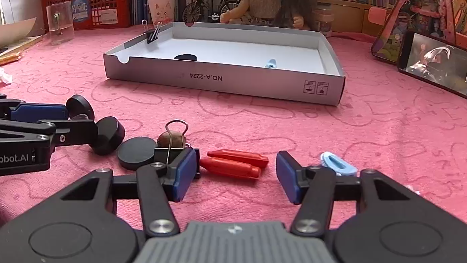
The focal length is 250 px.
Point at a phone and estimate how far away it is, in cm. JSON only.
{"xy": [417, 54], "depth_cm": 35.4}
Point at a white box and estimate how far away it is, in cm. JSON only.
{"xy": [234, 54], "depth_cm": 41.5}
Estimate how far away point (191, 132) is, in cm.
22.0
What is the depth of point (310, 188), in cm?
7.7
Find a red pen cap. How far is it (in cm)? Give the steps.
Location: (256, 159)
Opposite edges: (214, 150), (268, 163)
Apparent size = √((268 - 214)² + (163 - 150)²) = 56 px
True size ≈ 4.0 cm
Depth = focal length × true size / apparent size = 250 × 4.0 / 56 = 17.9 cm
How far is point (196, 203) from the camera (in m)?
0.151
